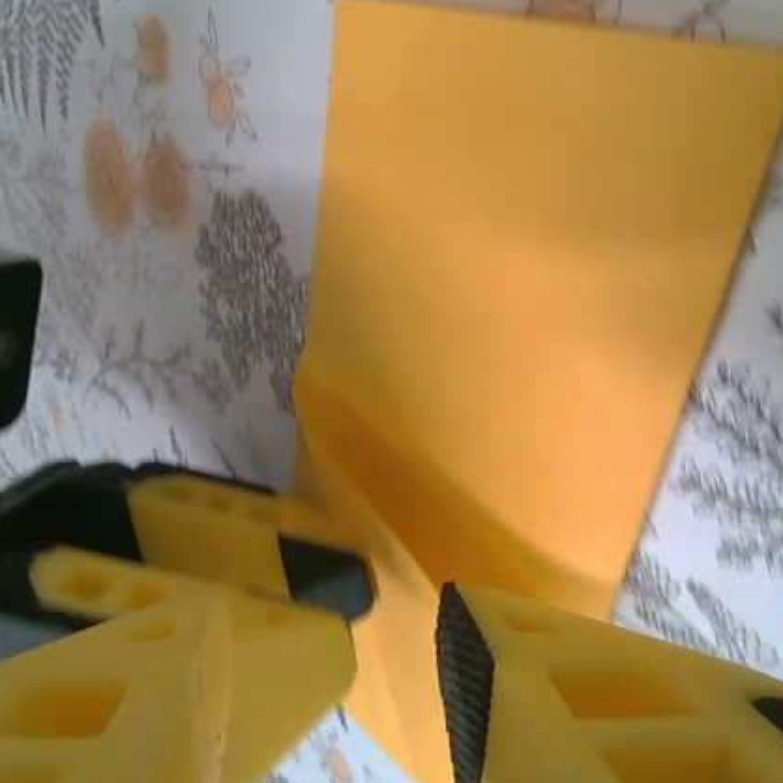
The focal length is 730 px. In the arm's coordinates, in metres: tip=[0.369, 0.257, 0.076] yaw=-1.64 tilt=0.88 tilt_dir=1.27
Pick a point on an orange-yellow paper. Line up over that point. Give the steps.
Orange-yellow paper: at (540, 184)
Going straight down, the gripper lands at: (605, 474)
Gap right in the image ≈ -0.016 m
Gap up in the image ≈ 0.051 m
Image right, in the arm's axes = (cos(yaw), sin(yaw)) = (cos(-1.64), sin(-1.64)) = (-0.069, -0.998)
Image up, in the arm's axes = (-sin(yaw), cos(yaw)) = (0.998, -0.069)
Move = gap right × image right + gap up × image up = -0.016 × (-0.069, -0.998) + 0.051 × (0.998, -0.069) = (0.052, 0.012) m
Goal = tip + move = (0.369, 0.257) + (0.052, 0.012) = (0.421, 0.269) m
Length of the move = √(0.052² + 0.012²) = 0.053 m
Lined up to begin with (within 0.02 m)? 0.053 ≥ 0.02, so no
